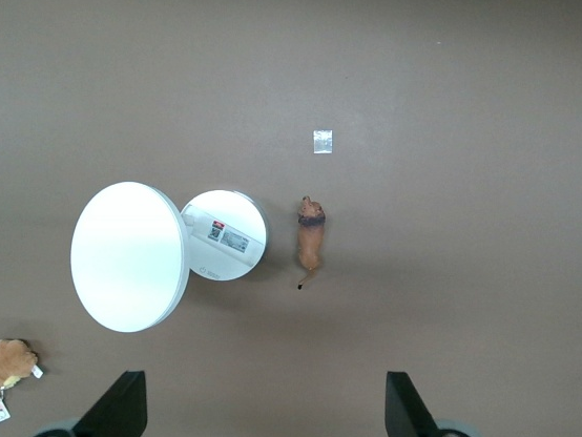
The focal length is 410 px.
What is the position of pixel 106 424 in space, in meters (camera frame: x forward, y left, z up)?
(0.117, 0.054, -0.060)

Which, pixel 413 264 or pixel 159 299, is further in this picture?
pixel 413 264

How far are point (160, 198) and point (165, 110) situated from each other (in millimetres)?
268

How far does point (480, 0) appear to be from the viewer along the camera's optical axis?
511 mm

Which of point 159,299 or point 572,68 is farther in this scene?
point 572,68

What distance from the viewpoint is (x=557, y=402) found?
563 mm

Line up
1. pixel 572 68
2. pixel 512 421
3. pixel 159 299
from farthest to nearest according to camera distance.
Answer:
pixel 512 421 > pixel 572 68 > pixel 159 299

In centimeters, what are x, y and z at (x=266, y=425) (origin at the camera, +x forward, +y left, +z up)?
(58.3, 3.6, -30.2)

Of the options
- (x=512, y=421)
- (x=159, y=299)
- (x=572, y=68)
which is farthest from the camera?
(x=512, y=421)

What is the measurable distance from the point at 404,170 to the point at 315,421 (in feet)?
1.238

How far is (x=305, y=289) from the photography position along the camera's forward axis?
560mm

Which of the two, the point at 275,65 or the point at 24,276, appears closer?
the point at 275,65

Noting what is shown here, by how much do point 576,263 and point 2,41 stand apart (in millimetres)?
818

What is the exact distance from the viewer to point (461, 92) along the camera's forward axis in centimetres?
52.4

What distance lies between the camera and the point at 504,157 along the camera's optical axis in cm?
53.1

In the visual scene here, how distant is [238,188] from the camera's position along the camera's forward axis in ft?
1.799

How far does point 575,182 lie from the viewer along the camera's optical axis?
0.531 meters

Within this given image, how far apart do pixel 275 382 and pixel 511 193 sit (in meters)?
0.414

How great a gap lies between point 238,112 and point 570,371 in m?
0.580

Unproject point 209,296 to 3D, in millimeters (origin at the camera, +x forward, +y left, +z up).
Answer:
(566, 113, -109)

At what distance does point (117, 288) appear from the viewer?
317mm

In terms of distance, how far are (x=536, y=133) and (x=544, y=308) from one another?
0.236m

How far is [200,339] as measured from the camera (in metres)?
0.573
